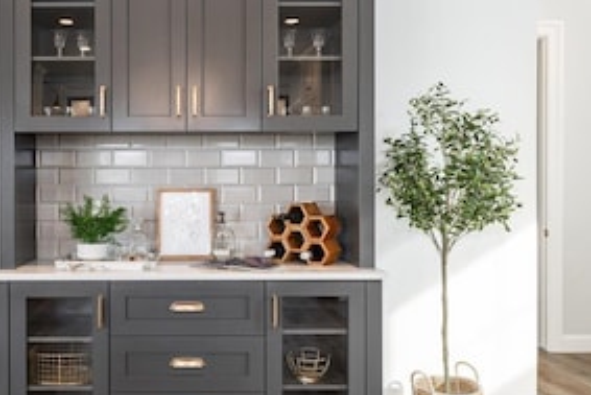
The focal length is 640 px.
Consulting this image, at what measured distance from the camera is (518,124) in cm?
376

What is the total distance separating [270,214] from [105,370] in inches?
48.5

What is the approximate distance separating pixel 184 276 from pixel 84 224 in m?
0.64

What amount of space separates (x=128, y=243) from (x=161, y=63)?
102 cm

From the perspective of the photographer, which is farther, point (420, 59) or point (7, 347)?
point (420, 59)

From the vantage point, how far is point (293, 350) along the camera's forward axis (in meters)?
2.95

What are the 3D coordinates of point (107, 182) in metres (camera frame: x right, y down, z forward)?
(-1.03, -0.08, 3.38)

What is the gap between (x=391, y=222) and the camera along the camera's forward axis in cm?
364

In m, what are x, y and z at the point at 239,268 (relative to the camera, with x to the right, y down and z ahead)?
(-0.27, 0.33, 2.95)

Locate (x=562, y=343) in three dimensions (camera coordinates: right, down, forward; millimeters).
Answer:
(1991, 1125, 5372)

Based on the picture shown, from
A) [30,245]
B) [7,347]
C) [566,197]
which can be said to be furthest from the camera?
[566,197]

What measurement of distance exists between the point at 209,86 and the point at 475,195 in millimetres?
1339

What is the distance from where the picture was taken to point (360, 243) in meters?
3.12

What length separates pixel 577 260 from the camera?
17.7ft

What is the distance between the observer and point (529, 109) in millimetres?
3766

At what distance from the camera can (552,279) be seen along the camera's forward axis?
5365 millimetres

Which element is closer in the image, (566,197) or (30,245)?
(30,245)

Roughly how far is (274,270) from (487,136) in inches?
47.8

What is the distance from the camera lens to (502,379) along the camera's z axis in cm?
375

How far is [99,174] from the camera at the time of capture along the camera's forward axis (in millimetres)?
3375

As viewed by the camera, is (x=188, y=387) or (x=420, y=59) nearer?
(x=188, y=387)

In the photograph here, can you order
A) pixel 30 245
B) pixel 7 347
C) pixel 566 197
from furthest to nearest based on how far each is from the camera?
pixel 566 197 → pixel 30 245 → pixel 7 347

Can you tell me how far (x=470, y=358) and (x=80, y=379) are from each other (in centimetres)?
212
